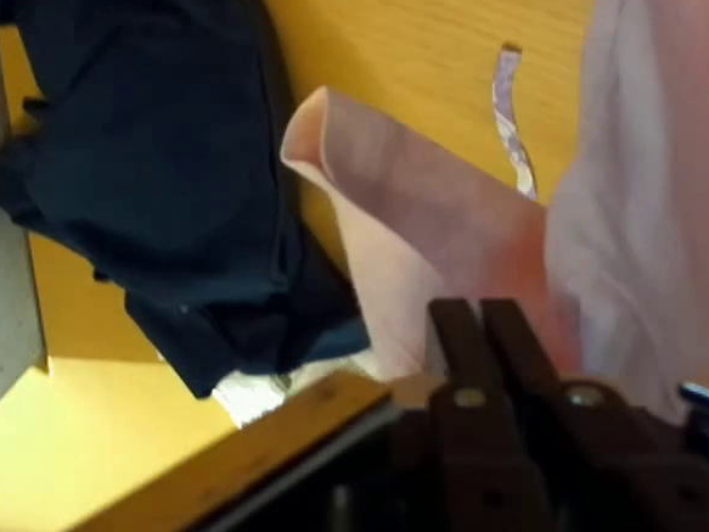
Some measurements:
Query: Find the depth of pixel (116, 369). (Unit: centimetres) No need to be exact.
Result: The camera is 75 cm from pixel (116, 369).
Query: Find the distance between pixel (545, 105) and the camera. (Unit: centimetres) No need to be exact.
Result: Its depth is about 42 cm.
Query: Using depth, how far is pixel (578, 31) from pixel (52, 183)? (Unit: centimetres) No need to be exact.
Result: approx 30 cm
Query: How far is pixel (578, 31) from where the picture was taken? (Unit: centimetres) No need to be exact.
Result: Pixel (578, 31) sits about 39 cm away.
